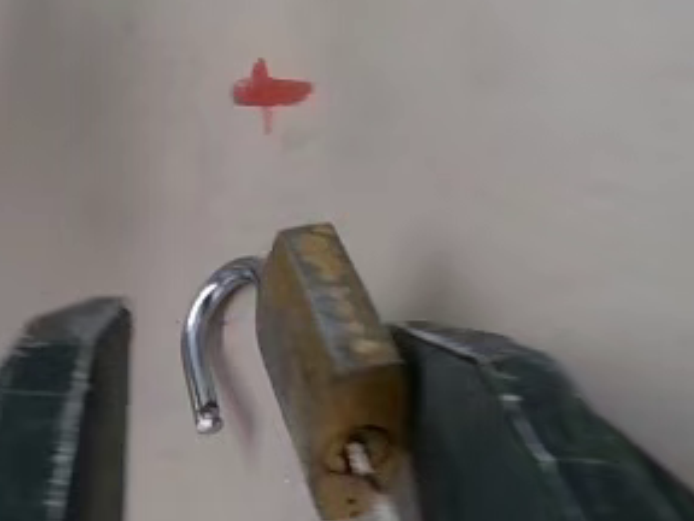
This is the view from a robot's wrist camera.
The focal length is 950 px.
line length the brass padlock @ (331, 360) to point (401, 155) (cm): 4
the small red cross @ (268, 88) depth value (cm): 14
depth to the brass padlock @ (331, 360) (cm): 10
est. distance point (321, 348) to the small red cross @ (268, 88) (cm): 6
